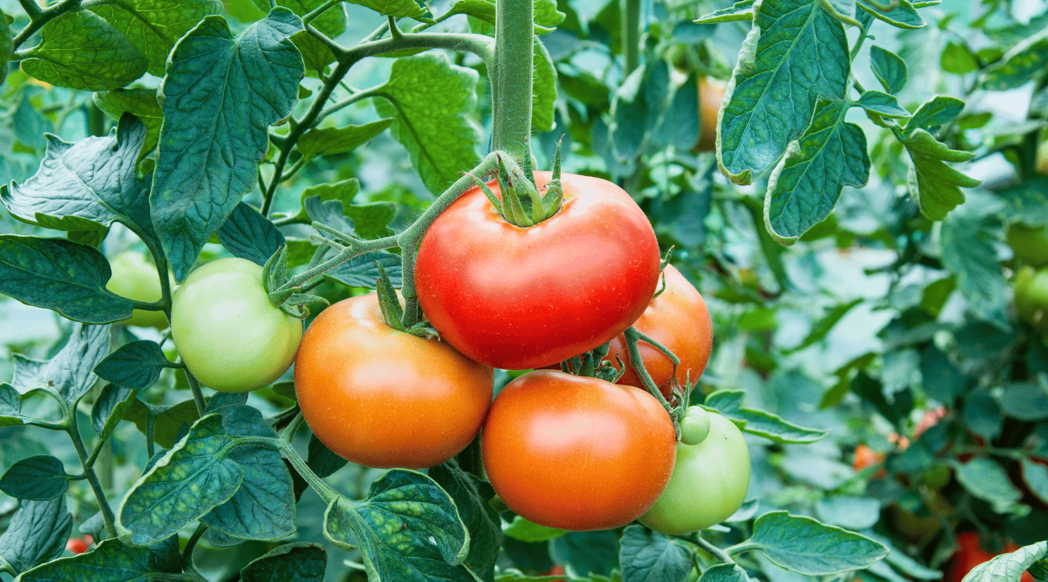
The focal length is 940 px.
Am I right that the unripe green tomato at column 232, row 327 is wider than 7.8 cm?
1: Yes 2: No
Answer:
2
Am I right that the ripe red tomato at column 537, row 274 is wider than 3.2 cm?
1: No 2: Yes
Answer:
2
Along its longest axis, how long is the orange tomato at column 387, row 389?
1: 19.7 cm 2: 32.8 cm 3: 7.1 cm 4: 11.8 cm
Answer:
3
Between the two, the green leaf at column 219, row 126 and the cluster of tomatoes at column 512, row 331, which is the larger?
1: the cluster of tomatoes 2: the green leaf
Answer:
1
